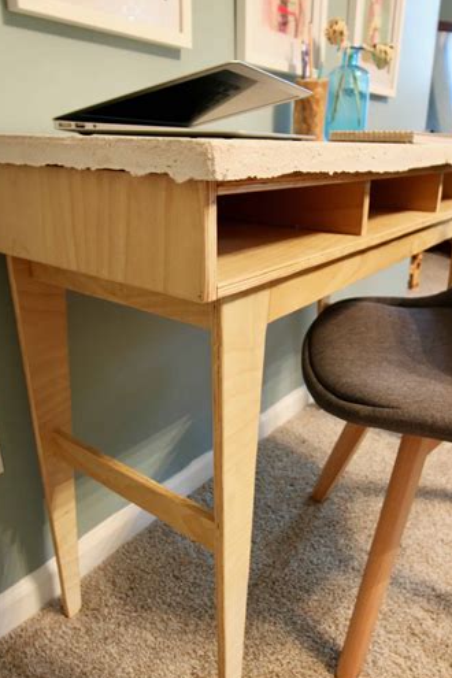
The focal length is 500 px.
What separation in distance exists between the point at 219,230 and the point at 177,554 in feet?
2.24

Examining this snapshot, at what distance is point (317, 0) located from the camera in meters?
1.14

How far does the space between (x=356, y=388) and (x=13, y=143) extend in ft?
1.61

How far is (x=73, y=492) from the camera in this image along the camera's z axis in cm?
86

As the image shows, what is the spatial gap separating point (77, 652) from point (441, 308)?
0.91 meters

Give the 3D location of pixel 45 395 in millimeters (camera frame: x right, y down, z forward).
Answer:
(-266, 83, 777)

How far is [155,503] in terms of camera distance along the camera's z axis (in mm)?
658

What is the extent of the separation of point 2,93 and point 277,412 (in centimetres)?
106

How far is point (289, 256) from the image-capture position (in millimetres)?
551

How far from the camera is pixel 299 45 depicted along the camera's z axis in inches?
44.5

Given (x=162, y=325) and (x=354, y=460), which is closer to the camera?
(x=162, y=325)

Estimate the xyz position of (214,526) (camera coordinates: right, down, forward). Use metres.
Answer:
(-0.01, 0.21, 0.58)

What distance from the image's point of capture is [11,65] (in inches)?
26.7

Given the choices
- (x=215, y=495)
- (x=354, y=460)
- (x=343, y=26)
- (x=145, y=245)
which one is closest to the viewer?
(x=145, y=245)

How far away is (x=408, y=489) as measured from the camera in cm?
71

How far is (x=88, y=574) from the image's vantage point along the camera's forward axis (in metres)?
1.01

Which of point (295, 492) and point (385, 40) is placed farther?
point (385, 40)

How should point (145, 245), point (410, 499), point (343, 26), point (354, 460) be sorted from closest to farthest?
point (145, 245)
point (410, 499)
point (343, 26)
point (354, 460)

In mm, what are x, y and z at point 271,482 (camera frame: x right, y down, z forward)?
(116, 356, 1254)

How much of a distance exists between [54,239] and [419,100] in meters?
1.79

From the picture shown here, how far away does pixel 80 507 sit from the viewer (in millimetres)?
975

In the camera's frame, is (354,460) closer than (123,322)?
No

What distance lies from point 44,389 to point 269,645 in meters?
0.56
